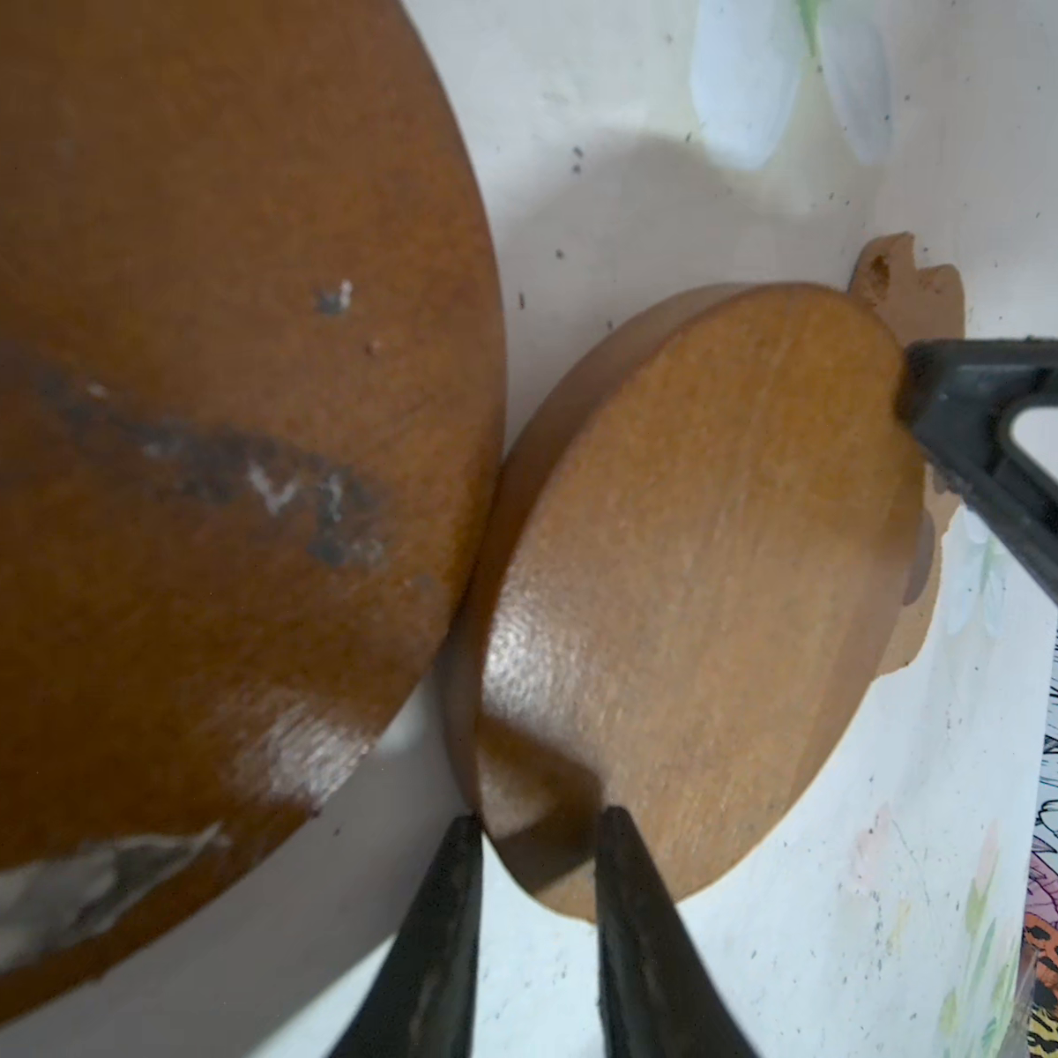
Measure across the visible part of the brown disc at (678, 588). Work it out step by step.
True span: about 10.3 cm
Opposite edges: (501, 854), (868, 306)
Span in the image = sqrt((868 - 501)^2 + (854 - 306)^2) = 660 px
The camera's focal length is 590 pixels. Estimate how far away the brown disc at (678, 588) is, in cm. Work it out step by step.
Distance = focal length * true span / span in the image = 590 * 10.3 / 660 = 9.2 cm
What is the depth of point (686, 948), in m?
0.066
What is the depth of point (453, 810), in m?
0.095
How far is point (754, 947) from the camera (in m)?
0.168
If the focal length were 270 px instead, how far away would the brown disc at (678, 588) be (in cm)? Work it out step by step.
Distance = focal length * true span / span in the image = 270 * 10.3 / 660 = 4.2 cm
